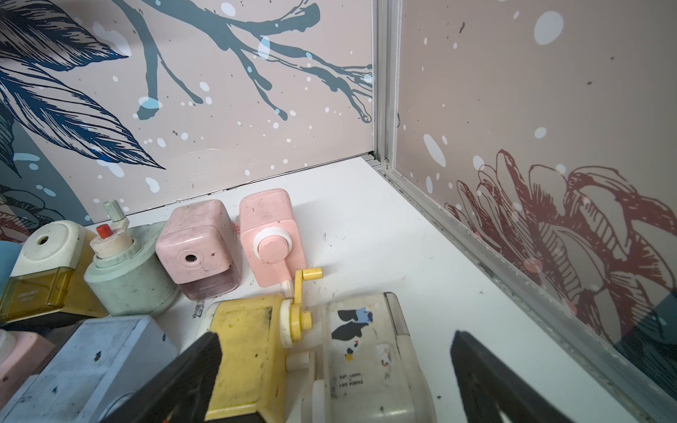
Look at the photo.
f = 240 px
The real width of the dusty pink sharpener at pixel (269,230) is roughly 5.2 centimetres.
Of the yellow pencil sharpener at pixel (259,325) and the dusty pink sharpener at pixel (269,230), the camera is closer to the yellow pencil sharpener.
The dusty pink sharpener at pixel (269,230) lies at a distance from the yellow pencil sharpener at pixel (259,325) of about 7.5 centimetres.
The length of the dusty pink sharpener at pixel (269,230) is about 9.1 centimetres.
